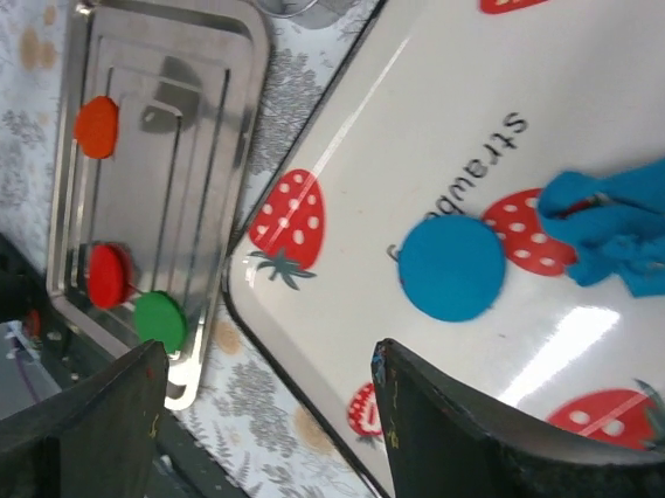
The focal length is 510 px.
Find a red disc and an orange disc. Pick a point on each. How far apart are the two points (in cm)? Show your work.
Red disc: at (109, 274), depth ≈ 50.9 cm
Orange disc: at (97, 126), depth ≈ 49.0 cm
Difference across the image ≈ 14.3 cm
Depth difference = 50.9 - 49.0 = 1.9 cm
Total distance = sqrt(difference across the image^2 + depth difference^2) = sqrt(14.3^2 + 1.9^2) = 14.4 cm
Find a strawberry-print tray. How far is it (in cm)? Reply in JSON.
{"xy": [520, 351], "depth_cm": 28.3}
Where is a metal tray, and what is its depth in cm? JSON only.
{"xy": [158, 117], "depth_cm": 44.2}
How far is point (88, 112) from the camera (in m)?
0.494
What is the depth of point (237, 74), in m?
0.380
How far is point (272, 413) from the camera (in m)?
0.413
